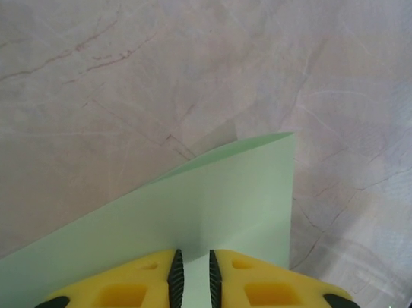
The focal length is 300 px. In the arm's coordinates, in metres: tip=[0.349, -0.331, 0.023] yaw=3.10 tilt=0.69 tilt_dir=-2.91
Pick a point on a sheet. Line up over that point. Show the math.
Sheet: pixel (204, 203)
Spot straight below the gripper: (188, 259)
Error right in the image ≈ 0.005 m
Error up in the image ≈ 0.018 m
Image right, in the arm's axes = (cos(yaw), sin(yaw)) = (cos(3.10), sin(3.10)) = (-0.999, 0.042)
Image up, in the arm's axes = (-sin(yaw), cos(yaw)) = (-0.042, -0.999)
Move = error right × image right + error up × image up = 0.005 × (-0.999, 0.042) + 0.018 × (-0.042, -0.999) = (-0.006, -0.018) m
Goal = tip + move = (0.349, -0.331) + (-0.006, -0.018) = (0.343, -0.349) m
Distance to move = √((-0.006)² + (-0.018)²) = 0.019 m
Lined up before moving (within 0.02 m)? 0.019 < 0.02, so yes
